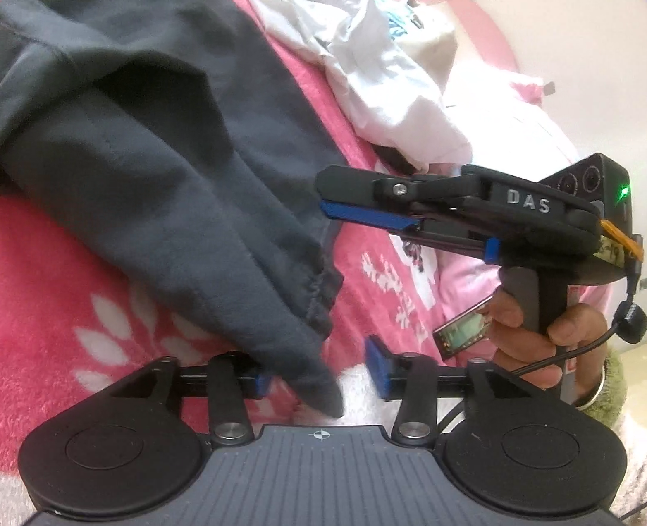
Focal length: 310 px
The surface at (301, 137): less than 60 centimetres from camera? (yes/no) Yes.
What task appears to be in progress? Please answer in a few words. Handling clothes on a bed
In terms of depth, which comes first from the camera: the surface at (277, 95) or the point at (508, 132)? surface at (277, 95)
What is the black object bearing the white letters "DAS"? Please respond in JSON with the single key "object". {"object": "hand-held gripper"}
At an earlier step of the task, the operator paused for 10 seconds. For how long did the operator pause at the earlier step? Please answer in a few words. 10 seconds
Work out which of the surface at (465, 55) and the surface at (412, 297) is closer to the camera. surface at (412, 297)
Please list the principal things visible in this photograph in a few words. Garments, patterned bedding, a hand, gripper devices
